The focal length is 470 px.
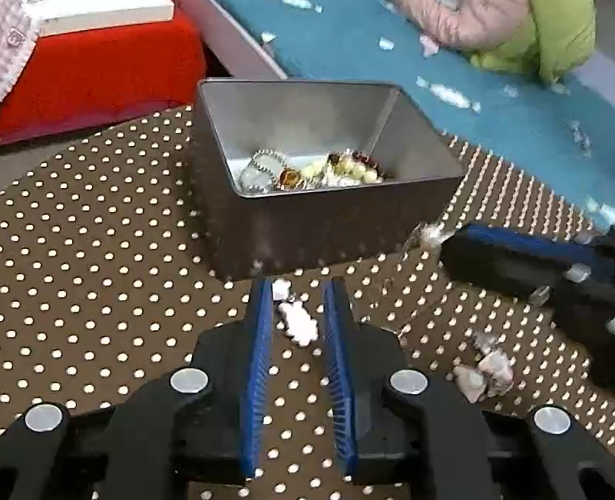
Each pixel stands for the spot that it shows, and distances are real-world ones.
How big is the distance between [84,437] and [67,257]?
19.0 centimetres

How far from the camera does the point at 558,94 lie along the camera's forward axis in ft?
4.273

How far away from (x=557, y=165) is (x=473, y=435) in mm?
1123

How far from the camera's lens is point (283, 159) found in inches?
12.41

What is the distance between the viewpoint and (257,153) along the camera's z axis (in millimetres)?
313

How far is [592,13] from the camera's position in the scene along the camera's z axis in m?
1.142

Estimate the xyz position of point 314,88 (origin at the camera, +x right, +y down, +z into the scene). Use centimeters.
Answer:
(0.5, -10.2, 28.7)

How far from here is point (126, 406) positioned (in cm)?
7.5

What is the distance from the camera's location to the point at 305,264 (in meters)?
0.272

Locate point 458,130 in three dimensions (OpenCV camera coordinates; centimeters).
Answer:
(33.4, -25.3, 97.4)

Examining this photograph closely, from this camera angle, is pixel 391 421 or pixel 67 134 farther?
pixel 67 134

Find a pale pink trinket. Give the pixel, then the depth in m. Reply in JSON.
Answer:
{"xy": [485, 369], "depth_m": 0.256}

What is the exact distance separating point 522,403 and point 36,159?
1.274m

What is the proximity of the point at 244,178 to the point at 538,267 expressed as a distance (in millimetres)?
208

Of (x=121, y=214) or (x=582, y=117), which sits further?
(x=582, y=117)

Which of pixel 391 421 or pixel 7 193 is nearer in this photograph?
pixel 391 421

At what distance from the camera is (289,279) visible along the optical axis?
10.67 inches

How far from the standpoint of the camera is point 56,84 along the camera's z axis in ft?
3.288
